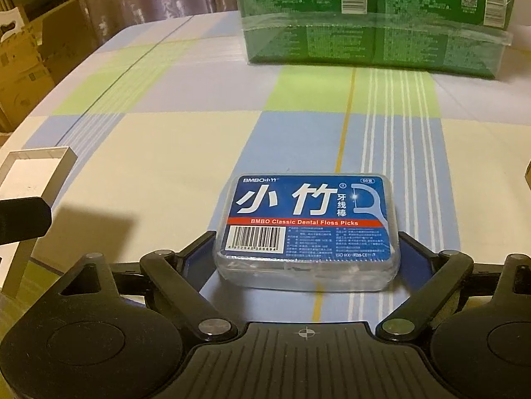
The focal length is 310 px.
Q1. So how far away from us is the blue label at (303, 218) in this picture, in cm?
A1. 14.1 cm.

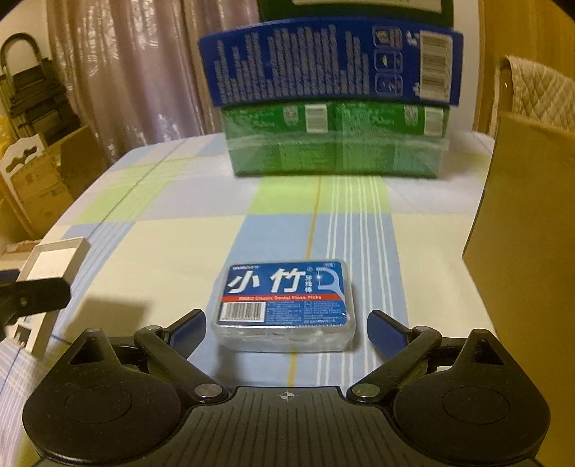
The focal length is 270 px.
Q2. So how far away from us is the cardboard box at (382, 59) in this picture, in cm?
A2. 20.5 cm.

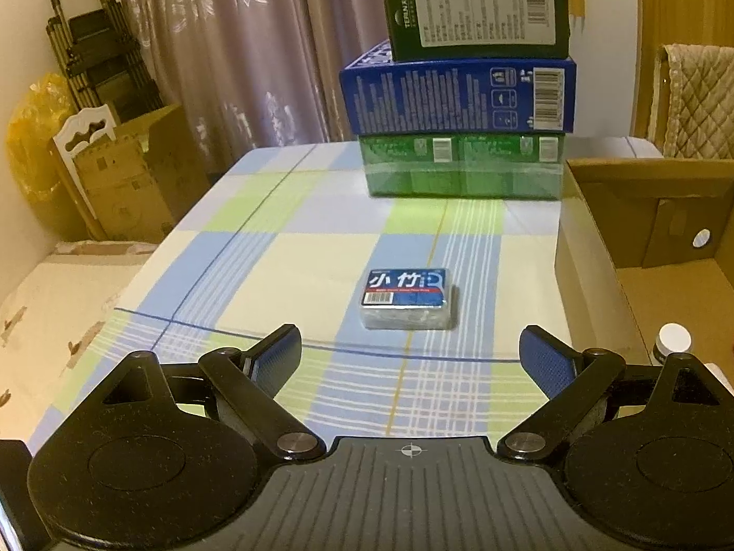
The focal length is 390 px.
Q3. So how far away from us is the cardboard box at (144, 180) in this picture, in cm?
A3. 97.9 cm.

